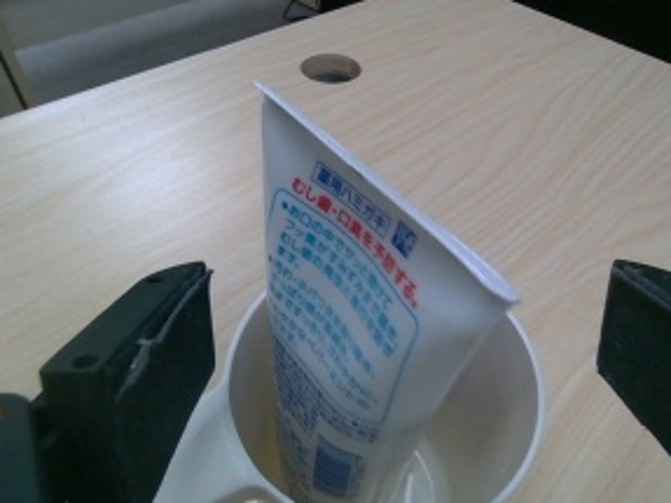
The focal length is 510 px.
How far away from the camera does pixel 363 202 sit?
86 millimetres

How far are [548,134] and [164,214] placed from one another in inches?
10.52

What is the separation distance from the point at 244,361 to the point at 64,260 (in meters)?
0.18

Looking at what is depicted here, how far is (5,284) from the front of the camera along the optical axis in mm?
252

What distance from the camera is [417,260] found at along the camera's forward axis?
7.8 cm

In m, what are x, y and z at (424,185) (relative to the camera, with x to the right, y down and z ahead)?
(0.056, -0.041, 0.315)

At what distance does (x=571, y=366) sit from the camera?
0.753 feet

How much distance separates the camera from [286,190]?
0.10m

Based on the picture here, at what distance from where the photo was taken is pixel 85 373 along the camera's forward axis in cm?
6.3

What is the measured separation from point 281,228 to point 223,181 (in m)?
0.22

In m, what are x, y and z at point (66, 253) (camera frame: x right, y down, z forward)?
(-0.139, 0.001, 0.266)

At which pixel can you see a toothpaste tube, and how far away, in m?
(354,317), 0.091 m

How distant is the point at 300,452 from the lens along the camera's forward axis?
128 mm

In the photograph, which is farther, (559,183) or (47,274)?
(559,183)

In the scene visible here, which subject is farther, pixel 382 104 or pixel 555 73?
pixel 555 73

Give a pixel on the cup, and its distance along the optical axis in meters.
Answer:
(494,429), 0.140 meters

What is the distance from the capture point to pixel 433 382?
0.275 ft

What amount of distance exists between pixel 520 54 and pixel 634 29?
0.41 metres

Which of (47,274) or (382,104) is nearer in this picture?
(47,274)
